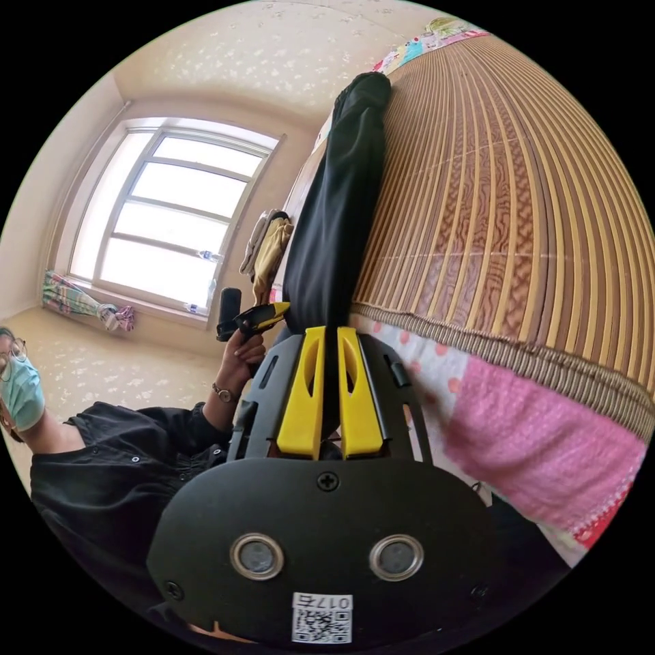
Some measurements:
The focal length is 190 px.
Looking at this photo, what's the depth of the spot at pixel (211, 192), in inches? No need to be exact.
50 inches
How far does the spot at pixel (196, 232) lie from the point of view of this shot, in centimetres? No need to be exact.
134 centimetres
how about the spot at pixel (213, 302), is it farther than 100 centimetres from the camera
yes
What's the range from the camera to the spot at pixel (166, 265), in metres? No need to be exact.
1.31 metres
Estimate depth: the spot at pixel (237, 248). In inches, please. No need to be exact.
54 inches
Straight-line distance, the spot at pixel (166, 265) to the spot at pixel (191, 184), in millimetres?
789 millimetres
